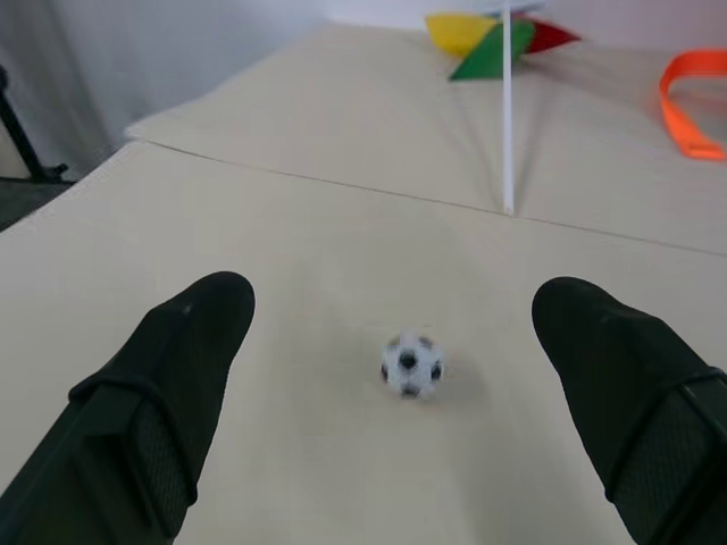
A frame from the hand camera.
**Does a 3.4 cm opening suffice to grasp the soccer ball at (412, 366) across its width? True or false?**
true

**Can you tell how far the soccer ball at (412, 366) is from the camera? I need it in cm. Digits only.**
17.2

